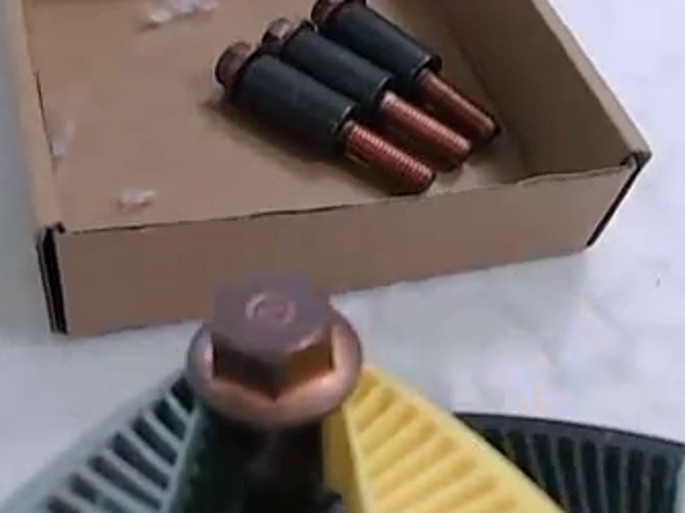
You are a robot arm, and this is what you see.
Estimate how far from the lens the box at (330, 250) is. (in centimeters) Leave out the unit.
22.7
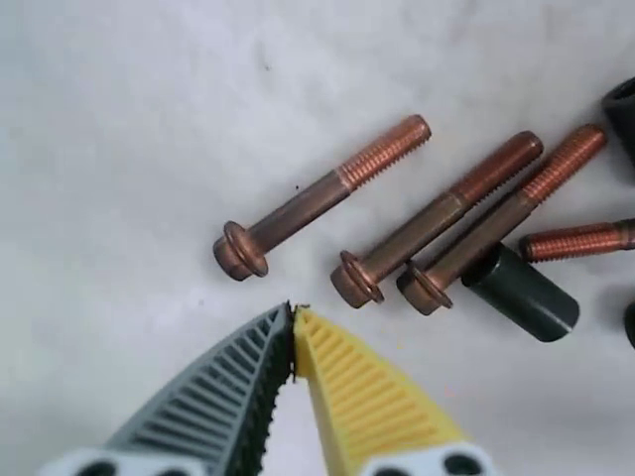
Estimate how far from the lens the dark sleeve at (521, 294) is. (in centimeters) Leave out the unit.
14.5
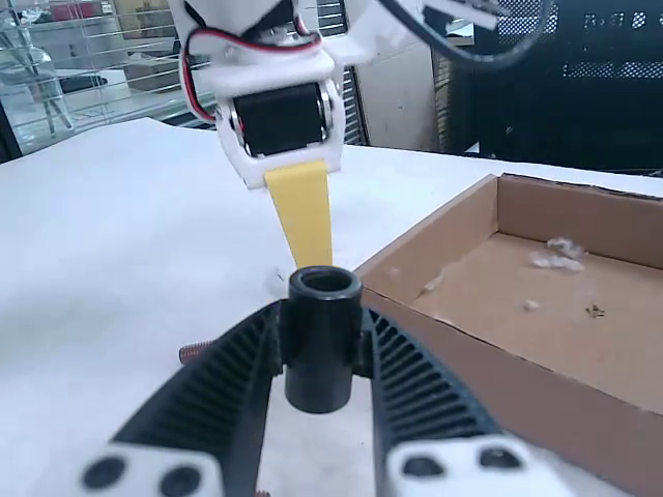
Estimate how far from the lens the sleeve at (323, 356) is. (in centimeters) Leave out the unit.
12.1
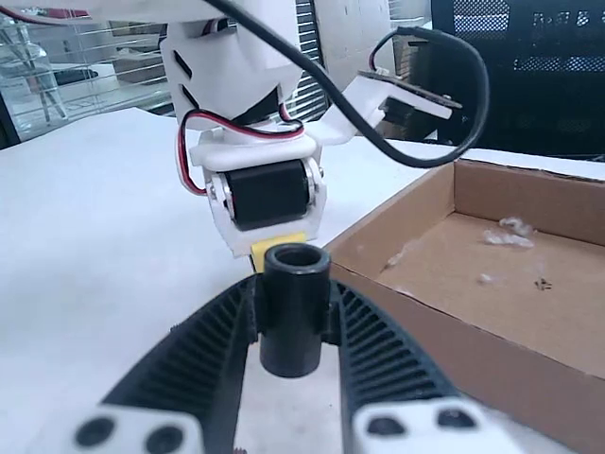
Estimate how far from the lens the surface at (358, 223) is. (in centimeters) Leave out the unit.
23.5
